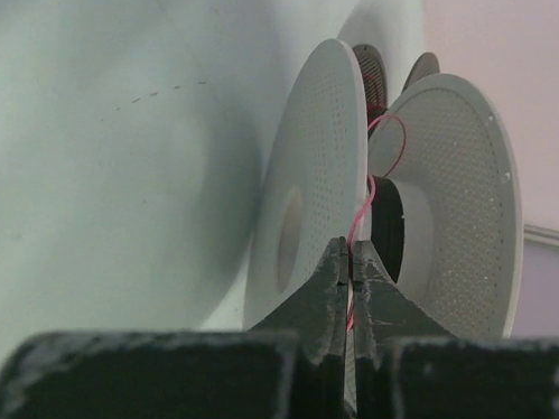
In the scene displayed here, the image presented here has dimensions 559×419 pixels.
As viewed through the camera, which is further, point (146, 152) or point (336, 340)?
point (146, 152)

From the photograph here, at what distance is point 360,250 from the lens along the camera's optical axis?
13.3 cm

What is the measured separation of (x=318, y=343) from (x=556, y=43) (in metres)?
0.668

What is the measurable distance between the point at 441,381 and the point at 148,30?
0.708 feet

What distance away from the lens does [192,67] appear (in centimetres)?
24.7

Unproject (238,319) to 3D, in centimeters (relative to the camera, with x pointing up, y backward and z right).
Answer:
(-7.7, -34.9, -2.7)

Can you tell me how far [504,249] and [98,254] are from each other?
6.65 inches

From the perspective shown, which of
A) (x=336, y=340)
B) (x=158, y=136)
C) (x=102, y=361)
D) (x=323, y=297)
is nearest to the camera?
(x=102, y=361)

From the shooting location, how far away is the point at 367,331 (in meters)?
0.081

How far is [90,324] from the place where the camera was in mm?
229

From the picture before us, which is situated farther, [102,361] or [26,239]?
[26,239]

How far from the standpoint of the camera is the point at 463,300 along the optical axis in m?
0.178

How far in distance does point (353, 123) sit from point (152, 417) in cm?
13.9

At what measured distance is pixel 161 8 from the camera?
8.68 inches

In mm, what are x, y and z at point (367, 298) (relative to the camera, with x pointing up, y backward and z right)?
(-18, -97, 18)

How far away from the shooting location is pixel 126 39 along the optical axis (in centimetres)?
20.8

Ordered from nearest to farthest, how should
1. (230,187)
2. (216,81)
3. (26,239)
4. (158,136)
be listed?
(26,239), (158,136), (216,81), (230,187)

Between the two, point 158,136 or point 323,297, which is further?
point 158,136

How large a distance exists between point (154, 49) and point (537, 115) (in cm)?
66.7

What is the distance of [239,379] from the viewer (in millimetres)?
34

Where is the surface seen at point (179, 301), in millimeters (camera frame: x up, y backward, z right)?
(-52, -284, -54)

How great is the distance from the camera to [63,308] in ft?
0.701

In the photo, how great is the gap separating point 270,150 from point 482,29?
449mm
